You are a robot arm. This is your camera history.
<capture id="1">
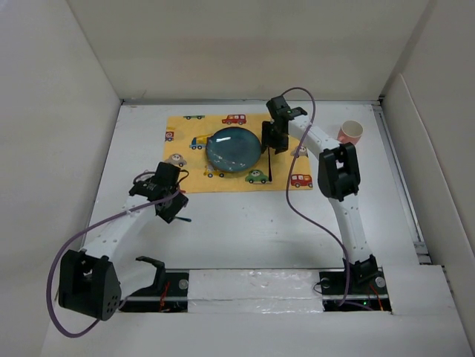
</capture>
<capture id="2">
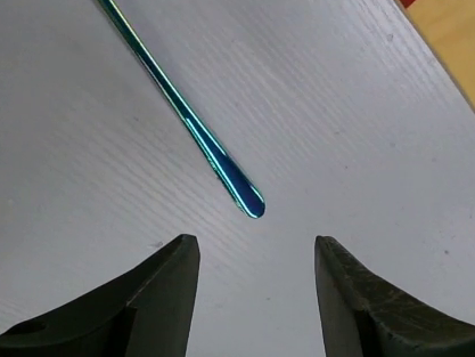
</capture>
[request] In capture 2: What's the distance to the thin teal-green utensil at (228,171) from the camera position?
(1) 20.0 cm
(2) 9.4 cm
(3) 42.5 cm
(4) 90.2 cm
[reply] (1)
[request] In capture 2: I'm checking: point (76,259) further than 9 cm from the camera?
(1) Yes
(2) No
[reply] (1)
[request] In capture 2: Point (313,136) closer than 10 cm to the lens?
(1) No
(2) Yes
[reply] (1)
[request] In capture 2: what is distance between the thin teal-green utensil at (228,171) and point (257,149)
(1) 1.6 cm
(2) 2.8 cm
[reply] (1)
